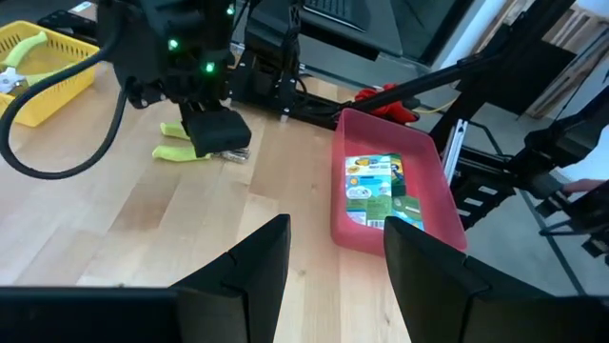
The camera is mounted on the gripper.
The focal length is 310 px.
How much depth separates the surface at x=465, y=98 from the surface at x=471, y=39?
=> 2567 millimetres
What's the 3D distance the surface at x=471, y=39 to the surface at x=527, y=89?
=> 867 millimetres
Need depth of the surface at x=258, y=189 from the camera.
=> 458 millimetres
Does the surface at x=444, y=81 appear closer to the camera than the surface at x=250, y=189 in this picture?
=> No
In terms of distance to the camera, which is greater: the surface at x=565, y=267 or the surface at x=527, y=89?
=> The surface at x=527, y=89
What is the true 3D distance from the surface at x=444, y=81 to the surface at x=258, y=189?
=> 366 millimetres
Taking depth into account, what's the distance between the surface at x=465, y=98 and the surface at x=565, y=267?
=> 2127 millimetres
